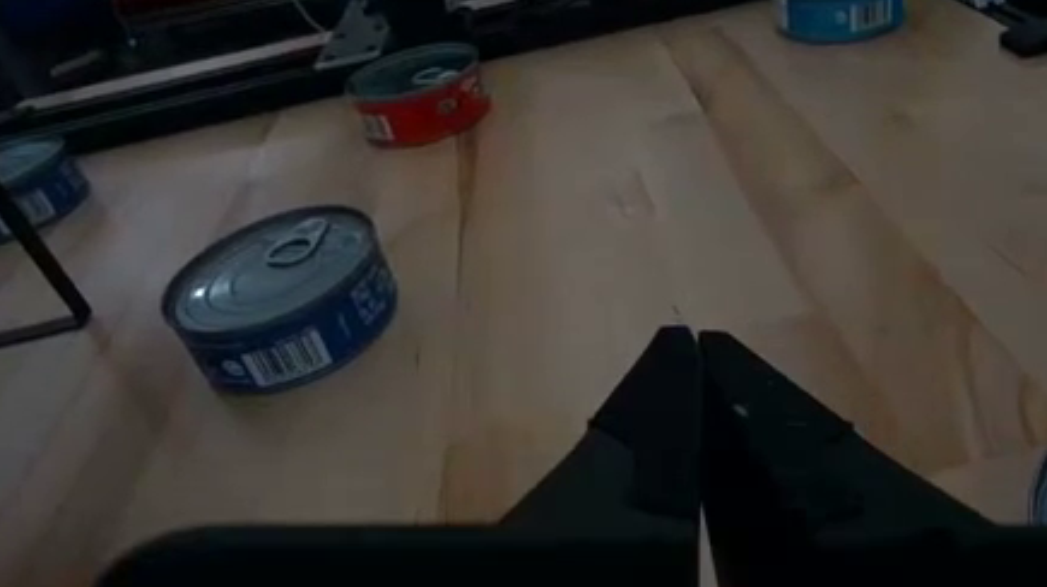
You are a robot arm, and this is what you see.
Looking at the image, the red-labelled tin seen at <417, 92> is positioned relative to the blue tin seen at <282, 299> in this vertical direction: up.
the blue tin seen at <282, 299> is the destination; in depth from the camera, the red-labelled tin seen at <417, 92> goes closer
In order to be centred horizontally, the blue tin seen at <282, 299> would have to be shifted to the right.
